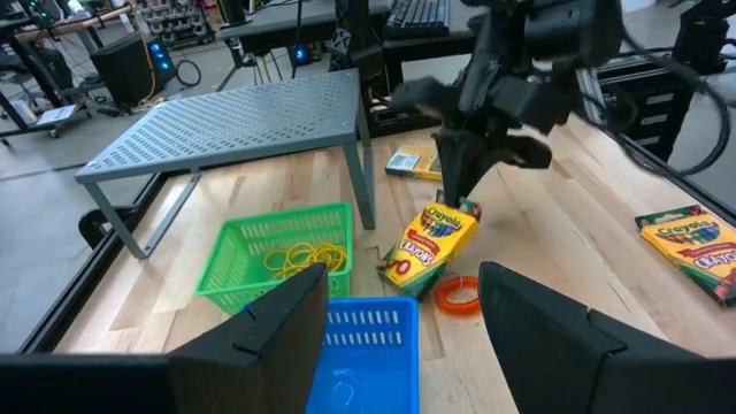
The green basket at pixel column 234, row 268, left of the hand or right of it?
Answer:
left
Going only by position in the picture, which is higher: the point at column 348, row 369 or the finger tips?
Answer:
The finger tips.
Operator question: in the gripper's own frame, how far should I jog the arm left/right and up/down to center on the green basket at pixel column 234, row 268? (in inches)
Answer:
6.5 to the left; 5.8 down
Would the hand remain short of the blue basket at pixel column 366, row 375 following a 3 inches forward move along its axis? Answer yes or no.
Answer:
Yes.
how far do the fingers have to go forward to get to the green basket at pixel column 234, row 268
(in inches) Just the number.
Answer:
10.7
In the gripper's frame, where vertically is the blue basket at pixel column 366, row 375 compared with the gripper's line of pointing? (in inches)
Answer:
7.2 down
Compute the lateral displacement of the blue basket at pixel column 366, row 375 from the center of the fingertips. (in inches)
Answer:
0.6 to the left
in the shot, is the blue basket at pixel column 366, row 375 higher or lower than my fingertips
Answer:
Lower.
